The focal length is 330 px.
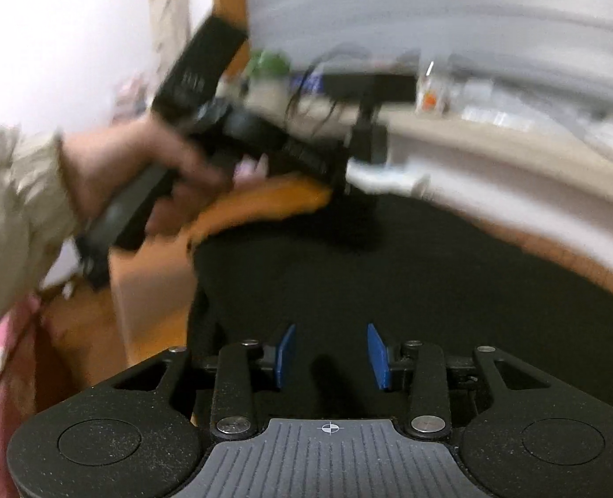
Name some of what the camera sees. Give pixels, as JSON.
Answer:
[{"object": "beige sleeve", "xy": [11, 202]}]

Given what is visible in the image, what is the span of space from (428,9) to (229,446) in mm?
588

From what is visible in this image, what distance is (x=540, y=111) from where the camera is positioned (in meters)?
0.310

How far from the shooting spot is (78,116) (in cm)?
122.4

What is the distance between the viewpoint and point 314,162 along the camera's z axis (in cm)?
20.9

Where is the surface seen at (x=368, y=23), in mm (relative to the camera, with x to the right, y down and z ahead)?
(109, -433, 524)

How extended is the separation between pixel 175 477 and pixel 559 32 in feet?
1.642

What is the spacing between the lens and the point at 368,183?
0.437 meters

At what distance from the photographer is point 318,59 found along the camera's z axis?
68.5 centimetres

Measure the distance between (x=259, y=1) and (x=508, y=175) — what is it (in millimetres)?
893

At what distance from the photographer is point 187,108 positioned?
0.191 metres

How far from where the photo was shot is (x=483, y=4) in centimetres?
32.7

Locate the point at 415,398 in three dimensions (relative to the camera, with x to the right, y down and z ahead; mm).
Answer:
(23, 33, 65)

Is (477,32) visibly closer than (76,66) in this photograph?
Yes

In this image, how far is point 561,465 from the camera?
35mm

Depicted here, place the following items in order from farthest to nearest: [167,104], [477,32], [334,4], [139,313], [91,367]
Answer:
1. [91,367]
2. [334,4]
3. [477,32]
4. [139,313]
5. [167,104]

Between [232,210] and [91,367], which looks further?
[91,367]

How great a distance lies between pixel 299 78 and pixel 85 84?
125.4 cm
